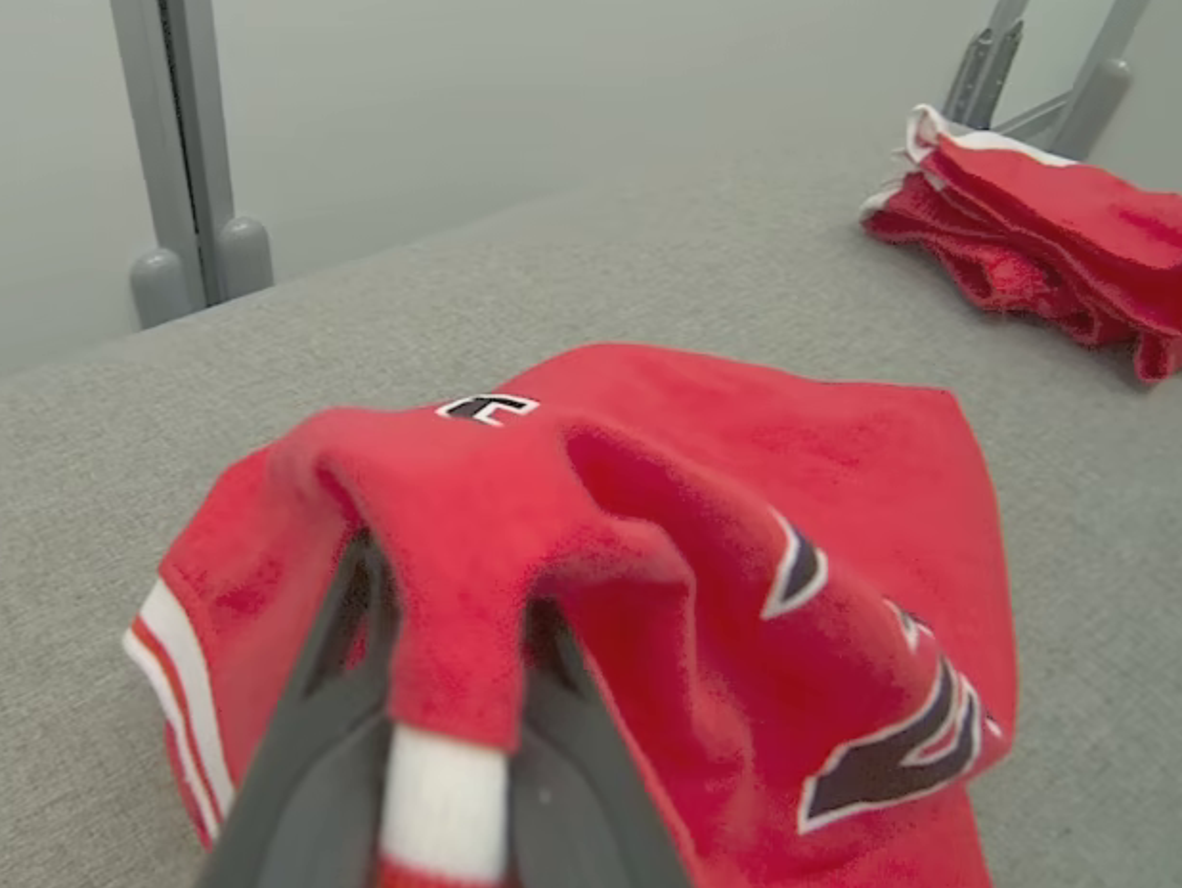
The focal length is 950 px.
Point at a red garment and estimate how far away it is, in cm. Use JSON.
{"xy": [1085, 251], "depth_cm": 36.7}
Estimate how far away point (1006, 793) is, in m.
0.243
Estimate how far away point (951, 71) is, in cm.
117.9
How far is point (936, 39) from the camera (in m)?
1.107
